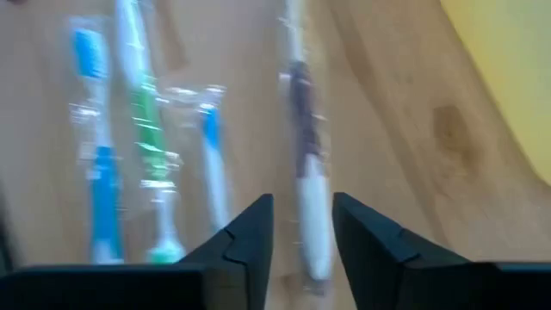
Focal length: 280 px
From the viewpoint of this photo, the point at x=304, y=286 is 141 mm away.
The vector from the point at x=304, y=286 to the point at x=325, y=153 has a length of 68 mm.
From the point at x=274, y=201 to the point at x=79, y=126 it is 120 mm.
